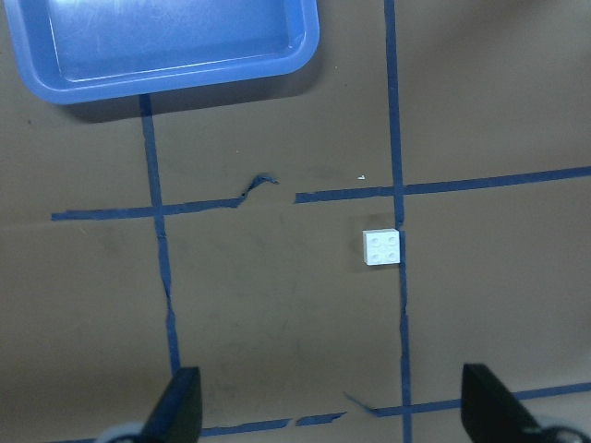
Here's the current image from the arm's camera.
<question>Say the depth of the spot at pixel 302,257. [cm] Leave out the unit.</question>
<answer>43.3</answer>
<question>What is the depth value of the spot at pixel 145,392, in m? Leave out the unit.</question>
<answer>0.440</answer>
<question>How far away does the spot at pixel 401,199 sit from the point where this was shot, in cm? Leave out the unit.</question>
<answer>43.2</answer>
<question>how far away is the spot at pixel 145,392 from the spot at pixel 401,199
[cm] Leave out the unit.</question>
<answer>32.7</answer>
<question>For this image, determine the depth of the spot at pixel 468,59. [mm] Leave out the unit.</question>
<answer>419</answer>
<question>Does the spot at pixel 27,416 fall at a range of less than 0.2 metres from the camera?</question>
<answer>No</answer>
